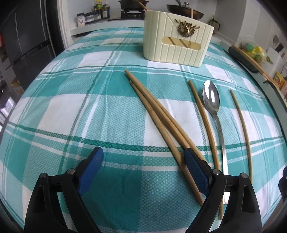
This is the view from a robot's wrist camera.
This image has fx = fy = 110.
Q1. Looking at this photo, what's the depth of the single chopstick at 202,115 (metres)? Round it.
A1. 0.15

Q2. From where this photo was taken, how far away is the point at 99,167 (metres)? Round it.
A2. 0.10

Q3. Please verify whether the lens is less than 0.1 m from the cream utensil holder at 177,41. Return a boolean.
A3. False

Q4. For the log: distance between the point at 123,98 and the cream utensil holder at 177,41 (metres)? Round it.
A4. 0.18

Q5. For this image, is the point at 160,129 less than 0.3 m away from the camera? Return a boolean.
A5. True

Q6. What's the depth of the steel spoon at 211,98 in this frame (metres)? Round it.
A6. 0.16

